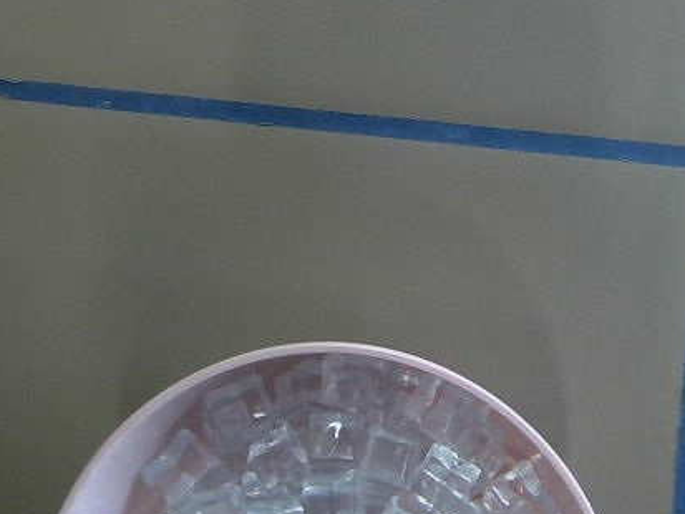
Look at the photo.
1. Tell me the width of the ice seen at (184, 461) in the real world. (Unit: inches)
1 in
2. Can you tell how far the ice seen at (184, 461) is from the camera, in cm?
31 cm
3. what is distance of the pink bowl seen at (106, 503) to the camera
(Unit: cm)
29 cm
